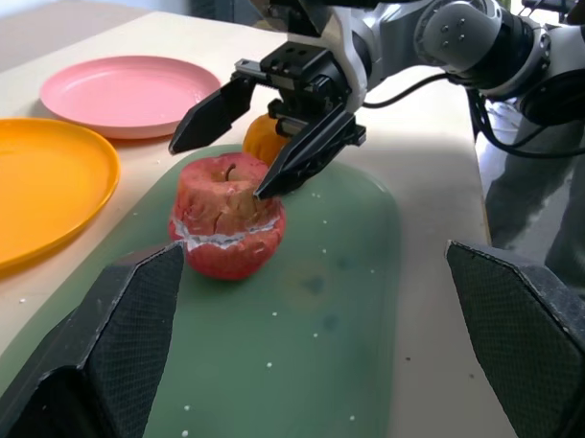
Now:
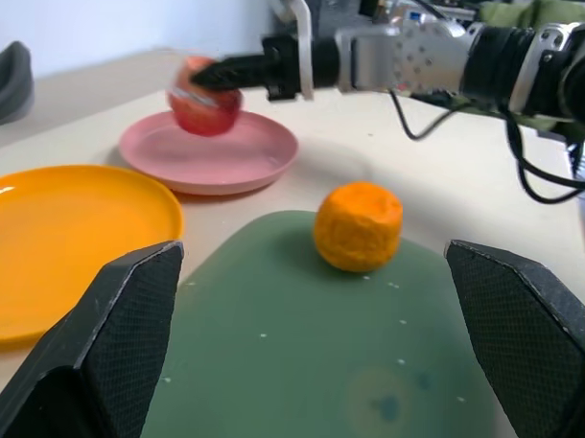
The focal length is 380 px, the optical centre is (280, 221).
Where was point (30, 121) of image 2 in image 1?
out of view
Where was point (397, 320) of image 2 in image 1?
[321, 221]
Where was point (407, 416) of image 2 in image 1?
[330, 288]
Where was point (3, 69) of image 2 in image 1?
out of view
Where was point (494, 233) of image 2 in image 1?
[402, 147]
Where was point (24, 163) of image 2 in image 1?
out of view
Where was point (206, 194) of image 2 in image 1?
[139, 136]
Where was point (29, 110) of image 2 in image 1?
out of view
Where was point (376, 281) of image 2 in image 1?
[302, 193]
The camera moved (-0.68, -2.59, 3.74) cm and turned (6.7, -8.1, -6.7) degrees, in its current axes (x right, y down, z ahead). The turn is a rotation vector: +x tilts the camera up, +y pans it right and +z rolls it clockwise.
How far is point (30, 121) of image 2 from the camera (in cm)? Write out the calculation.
Match in image 1: out of view, so can't triangulate
Depth by eye ≈ 47.7 cm
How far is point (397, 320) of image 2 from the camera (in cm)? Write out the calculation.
Match in image 1: (321, 221)
Lens distortion: small
Corrected for the turn = (321, 221) rotated by (-6.7, 8.1, 6.7) degrees = (374, 274)
Disparity in y = 274 - 320 = -46 px
Pixels from centre = 274 - 221 = 53 px
Depth = (focal length · move down - pixels from centre · move ahead) / disparity = (380 · (-2.59) - 53 · 3.74) / (-46) = (-984.2 - 198.22) / (-46) = -1182.42 / (-46) = 25.7 cm
